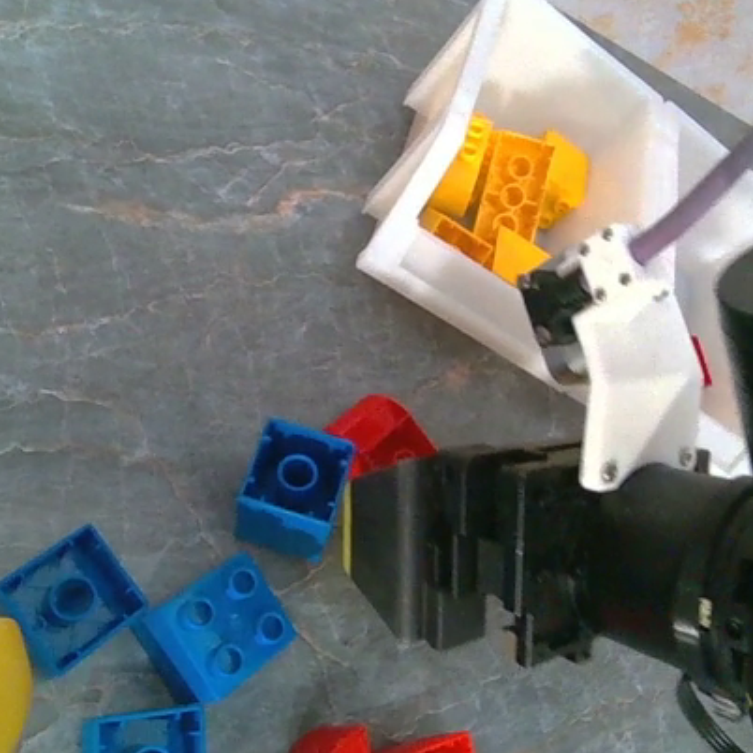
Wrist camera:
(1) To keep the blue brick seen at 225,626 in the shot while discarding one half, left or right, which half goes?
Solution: right
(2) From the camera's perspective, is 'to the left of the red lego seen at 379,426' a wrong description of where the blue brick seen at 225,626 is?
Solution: no
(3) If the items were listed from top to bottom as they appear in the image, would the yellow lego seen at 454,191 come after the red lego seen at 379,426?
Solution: no
